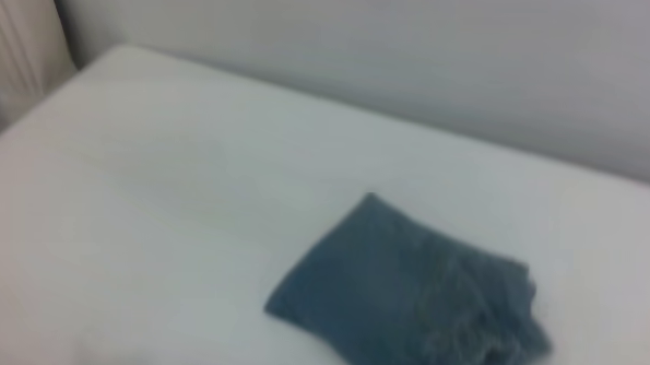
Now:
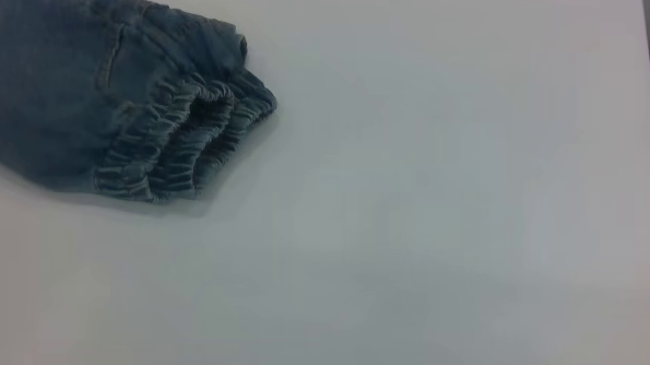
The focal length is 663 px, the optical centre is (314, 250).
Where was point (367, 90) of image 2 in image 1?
[639, 352]
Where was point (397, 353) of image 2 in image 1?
out of view
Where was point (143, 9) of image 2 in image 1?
[461, 258]
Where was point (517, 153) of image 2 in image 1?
out of view
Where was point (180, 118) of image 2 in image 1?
[476, 361]
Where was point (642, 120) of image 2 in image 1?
out of view
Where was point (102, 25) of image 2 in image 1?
[427, 262]
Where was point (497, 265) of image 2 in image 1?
out of view
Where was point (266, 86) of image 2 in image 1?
[546, 333]
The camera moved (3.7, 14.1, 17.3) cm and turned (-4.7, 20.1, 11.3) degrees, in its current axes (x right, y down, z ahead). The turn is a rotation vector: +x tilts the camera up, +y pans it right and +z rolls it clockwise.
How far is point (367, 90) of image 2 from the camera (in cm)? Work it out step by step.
In image 1: (639, 352)
Lens distortion: small
With the camera's turn undone = (639, 352) rotated by (4.7, -20.1, -11.3) degrees = (391, 252)
Shift in y = 252 - 90 = 162 px
Pixels from centre = 252 - 250 = 2 px
Depth = (focal length · move down - pixels from centre · move ahead) / shift = (663 · 14.1 - 2 · 17.3) / 162 = (9348.3 - 34.6) / 162 = 9313.7 / 162 = 57.5 cm
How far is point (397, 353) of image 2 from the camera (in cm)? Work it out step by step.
In image 1: out of view, so can't triangulate
Depth ≈ 44.1 cm
